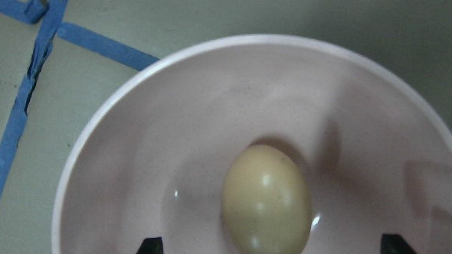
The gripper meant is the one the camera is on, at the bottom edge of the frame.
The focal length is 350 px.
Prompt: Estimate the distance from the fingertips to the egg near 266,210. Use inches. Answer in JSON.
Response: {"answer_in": 0.7}

